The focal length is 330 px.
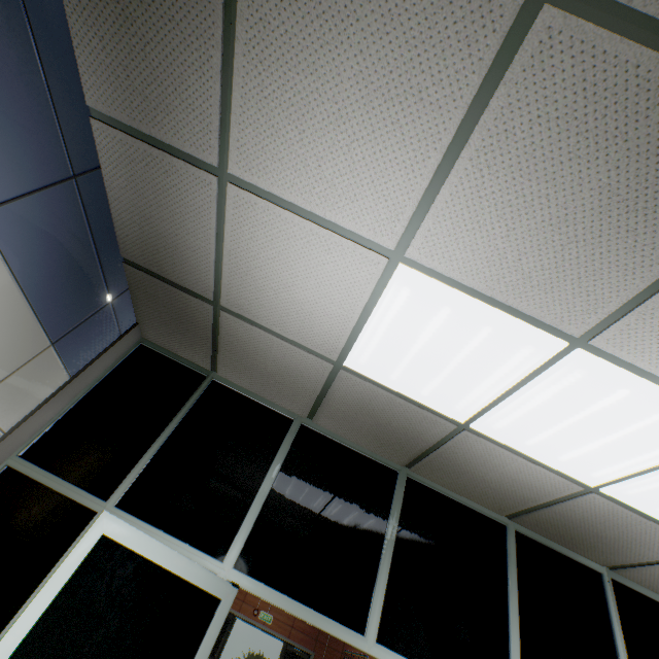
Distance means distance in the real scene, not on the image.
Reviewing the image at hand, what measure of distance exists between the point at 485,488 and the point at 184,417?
2.63m

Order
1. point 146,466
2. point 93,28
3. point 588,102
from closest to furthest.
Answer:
1. point 588,102
2. point 93,28
3. point 146,466

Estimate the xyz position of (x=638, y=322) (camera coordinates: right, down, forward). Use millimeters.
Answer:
(1390, -30, 1480)

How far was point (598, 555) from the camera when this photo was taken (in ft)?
9.46

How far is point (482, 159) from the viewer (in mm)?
1281

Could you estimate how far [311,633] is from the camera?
12031mm

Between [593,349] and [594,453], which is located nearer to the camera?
[593,349]

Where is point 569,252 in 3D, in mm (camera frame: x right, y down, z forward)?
(1015, -324, 1392)

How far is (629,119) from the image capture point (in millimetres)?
1073

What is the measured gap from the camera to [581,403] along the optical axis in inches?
74.0

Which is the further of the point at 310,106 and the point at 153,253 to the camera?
the point at 153,253

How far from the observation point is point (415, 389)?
229 cm

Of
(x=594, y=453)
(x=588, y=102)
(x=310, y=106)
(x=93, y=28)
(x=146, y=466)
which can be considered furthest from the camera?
(x=146, y=466)

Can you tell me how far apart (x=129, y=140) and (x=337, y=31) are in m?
1.26

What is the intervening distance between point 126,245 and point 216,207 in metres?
0.95

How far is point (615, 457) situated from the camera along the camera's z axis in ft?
6.77

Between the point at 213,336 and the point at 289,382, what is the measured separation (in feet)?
2.44

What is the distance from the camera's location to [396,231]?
5.22ft

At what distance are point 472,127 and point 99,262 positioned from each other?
2387 millimetres

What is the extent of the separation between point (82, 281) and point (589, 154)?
9.21ft

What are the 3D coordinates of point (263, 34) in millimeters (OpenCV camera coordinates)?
(-255, -1131, 1264)

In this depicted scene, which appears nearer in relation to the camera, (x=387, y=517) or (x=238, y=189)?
(x=238, y=189)

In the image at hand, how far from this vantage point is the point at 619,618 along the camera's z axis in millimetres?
2768
